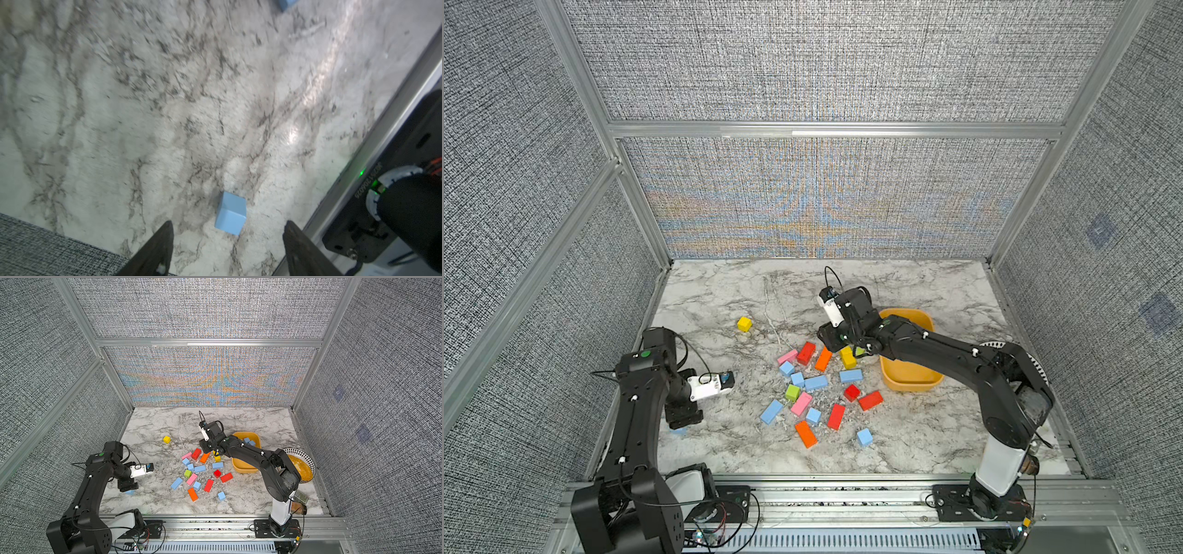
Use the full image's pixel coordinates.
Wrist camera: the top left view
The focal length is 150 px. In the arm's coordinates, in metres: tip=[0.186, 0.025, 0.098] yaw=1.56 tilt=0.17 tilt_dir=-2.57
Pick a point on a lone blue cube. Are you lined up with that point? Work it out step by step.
Lone blue cube: at (231, 216)
Going straight down, the gripper lands at: (233, 158)
Error right in the image ≈ -0.001 m
Error up in the image ≈ -0.054 m
Image right, in the arm's axes = (cos(yaw), sin(yaw)) = (cos(1.56), sin(1.56)) = (0.011, 1.000)
Image up, in the arm's axes = (-sin(yaw), cos(yaw)) = (-1.000, 0.011)
Move = error right · image right + error up · image up = -0.001 · (0.011, 1.000) + (-0.054) · (-1.000, 0.011) = (0.054, -0.002) m
Goal = tip + move = (0.186, 0.025) + (0.054, -0.002) = (0.240, 0.023) m
Distance to move = √(0.054² + (-0.002)²) = 0.054 m
Lined up (within 0.02 m)? 0.054 ≥ 0.02, so no
